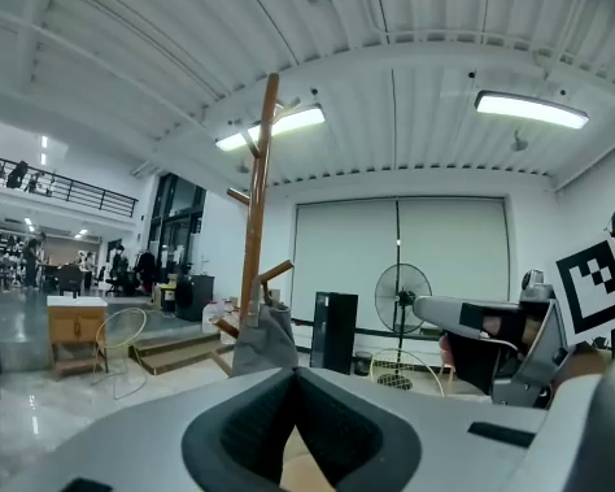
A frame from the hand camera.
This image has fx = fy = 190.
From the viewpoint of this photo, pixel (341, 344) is 2.37 metres away.
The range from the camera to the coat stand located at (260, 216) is 0.42 metres.
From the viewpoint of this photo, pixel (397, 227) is 3.33 metres away.
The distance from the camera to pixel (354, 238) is 3.59 metres.
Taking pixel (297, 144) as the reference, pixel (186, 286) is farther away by 0.85 metres.
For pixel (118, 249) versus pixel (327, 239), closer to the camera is pixel (327, 239).
